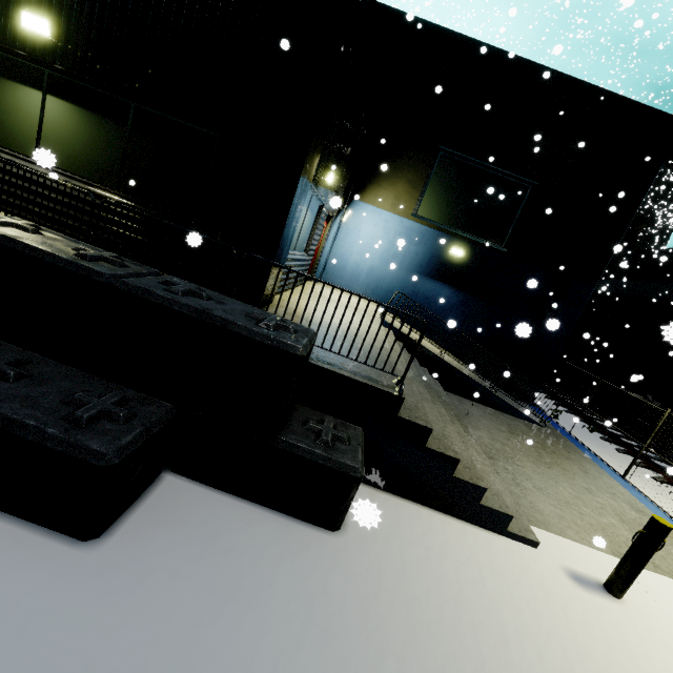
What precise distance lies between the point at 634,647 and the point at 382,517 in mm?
2918

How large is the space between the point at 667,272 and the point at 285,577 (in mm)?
31047

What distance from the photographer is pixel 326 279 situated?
550 inches

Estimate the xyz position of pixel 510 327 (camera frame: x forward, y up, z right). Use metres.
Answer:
(13.82, 0.37, 7.15)

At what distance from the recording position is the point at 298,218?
6125mm

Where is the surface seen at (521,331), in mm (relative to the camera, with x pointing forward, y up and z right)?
(2330, 33, 1278)

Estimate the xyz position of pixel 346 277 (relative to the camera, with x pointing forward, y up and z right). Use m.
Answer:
(13.88, 2.45, 0.41)

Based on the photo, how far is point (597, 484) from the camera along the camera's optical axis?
8023mm

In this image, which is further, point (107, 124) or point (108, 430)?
point (107, 124)

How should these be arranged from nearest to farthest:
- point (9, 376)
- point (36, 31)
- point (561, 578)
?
point (9, 376)
point (561, 578)
point (36, 31)

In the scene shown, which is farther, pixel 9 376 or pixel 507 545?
pixel 507 545

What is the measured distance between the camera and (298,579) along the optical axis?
2986 millimetres

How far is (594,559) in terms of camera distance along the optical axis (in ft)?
16.0

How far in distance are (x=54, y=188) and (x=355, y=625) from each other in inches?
300

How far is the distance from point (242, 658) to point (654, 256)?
72.3ft

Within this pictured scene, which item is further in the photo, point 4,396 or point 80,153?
point 80,153

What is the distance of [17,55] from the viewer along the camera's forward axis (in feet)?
17.7

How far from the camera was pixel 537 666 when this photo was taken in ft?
9.87

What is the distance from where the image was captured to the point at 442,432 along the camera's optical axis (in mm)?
5039

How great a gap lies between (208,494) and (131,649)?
140cm

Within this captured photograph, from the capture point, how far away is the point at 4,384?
2801mm

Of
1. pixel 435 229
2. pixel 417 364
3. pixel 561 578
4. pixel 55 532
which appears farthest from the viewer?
pixel 435 229

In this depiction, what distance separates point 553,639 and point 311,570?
2537 mm
